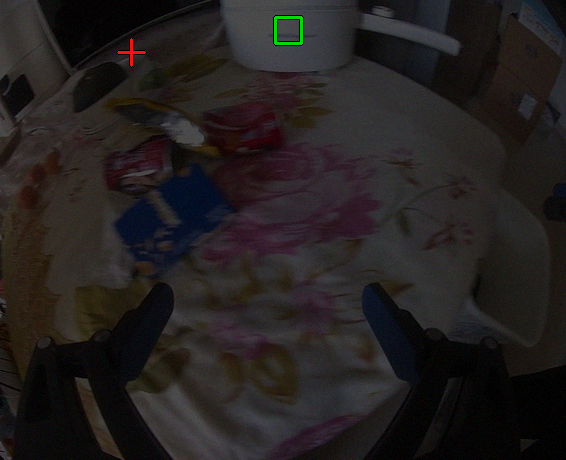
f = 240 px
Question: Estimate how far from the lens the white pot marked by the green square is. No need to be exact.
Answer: 23 centimeters

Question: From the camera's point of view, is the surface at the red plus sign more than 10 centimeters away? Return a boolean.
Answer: True

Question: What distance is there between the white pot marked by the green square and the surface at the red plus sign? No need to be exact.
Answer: 31 centimeters

